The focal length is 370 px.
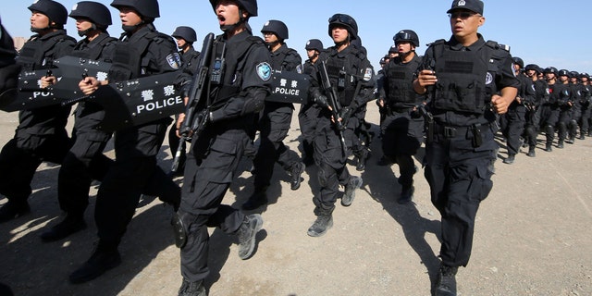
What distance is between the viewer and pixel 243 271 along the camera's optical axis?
3.06 m

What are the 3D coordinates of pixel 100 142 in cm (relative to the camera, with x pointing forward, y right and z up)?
(345, -181, 5)

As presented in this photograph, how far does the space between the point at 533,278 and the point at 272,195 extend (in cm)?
295

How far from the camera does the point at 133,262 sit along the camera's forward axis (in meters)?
3.16

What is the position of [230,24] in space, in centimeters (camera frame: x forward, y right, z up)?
(276, -48, 91)

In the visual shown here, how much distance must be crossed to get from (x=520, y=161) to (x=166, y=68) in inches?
301

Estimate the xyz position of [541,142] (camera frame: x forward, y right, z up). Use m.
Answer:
(11.07, 7.29, 0.15)

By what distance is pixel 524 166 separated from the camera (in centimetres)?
745

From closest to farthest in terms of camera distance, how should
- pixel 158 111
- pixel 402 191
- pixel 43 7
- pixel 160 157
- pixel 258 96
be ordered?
pixel 258 96 → pixel 158 111 → pixel 43 7 → pixel 402 191 → pixel 160 157

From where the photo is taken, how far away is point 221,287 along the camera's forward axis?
286 cm

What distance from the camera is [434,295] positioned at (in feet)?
9.26

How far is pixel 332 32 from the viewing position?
4156 millimetres

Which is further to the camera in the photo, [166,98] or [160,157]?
[160,157]

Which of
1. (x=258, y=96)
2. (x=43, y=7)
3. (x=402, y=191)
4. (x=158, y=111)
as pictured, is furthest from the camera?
(x=402, y=191)

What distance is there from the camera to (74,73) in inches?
139

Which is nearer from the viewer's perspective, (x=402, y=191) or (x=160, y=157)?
(x=402, y=191)

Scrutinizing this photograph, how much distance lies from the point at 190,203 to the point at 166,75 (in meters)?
1.29

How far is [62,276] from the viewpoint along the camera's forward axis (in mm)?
2932

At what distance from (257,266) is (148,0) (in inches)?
99.1

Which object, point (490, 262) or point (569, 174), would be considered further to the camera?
point (569, 174)

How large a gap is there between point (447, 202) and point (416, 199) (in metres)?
2.16

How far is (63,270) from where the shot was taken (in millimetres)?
3008

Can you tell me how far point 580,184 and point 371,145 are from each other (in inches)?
147
